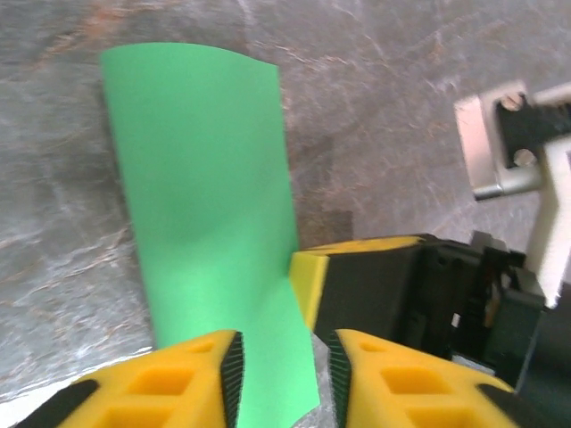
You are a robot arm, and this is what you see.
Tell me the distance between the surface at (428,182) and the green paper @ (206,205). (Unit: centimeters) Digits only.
15.6
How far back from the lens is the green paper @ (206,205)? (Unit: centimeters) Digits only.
15.0
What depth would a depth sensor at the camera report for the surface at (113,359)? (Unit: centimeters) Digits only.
15.1
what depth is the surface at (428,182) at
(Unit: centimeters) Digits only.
23.4
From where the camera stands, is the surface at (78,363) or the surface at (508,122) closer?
surface at (508,122)
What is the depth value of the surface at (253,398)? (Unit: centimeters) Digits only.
17.6
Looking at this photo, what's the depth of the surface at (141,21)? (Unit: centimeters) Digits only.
13.9
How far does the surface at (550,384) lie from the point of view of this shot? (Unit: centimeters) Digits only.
10.9
